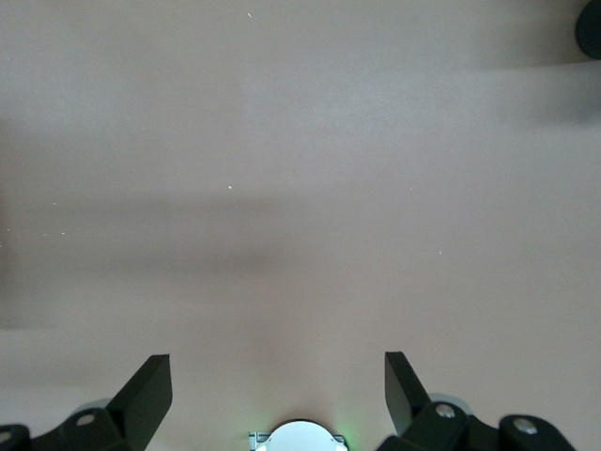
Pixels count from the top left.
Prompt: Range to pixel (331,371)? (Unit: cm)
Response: The camera is 70.7 cm from pixel (331,371).

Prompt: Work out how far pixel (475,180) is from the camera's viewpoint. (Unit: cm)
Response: 62.0 cm or so.

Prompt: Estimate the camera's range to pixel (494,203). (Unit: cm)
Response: I'd estimate 62.8 cm.

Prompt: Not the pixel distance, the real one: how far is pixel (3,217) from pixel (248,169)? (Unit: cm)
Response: Straight line: 45.6 cm.

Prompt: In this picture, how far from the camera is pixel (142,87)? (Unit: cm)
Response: The camera is 59.7 cm from pixel (142,87).

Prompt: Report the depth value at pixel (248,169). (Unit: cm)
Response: Its depth is about 62.4 cm.

